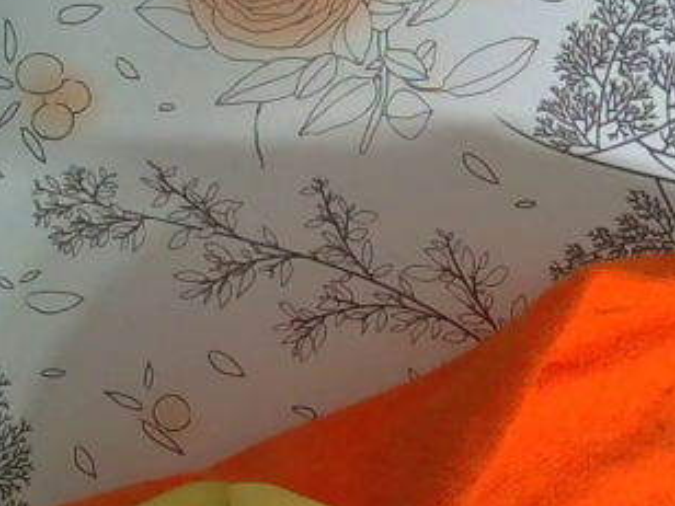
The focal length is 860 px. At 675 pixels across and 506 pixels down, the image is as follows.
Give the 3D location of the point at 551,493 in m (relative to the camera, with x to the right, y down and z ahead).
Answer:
(0.040, 0.046, 0.172)

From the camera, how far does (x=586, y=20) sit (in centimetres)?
17.7

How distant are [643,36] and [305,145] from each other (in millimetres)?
71

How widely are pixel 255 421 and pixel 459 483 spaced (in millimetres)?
40

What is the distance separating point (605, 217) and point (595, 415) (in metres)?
0.038

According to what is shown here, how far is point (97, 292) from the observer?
0.165 meters

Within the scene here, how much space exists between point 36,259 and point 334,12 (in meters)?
0.077

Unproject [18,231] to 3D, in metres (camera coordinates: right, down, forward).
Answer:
(-0.063, -0.004, 0.162)

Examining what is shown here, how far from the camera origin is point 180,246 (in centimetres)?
16.7

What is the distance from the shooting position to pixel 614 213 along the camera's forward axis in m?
0.177

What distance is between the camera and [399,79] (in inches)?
6.77

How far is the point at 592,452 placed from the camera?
17.4 centimetres

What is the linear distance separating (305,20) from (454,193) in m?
0.045

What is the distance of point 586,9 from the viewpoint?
17.7 cm

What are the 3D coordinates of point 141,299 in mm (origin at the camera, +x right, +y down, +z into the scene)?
(-39, 9, 166)

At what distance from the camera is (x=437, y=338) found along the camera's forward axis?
6.81 inches

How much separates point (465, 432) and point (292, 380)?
34 mm

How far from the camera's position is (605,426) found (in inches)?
6.86
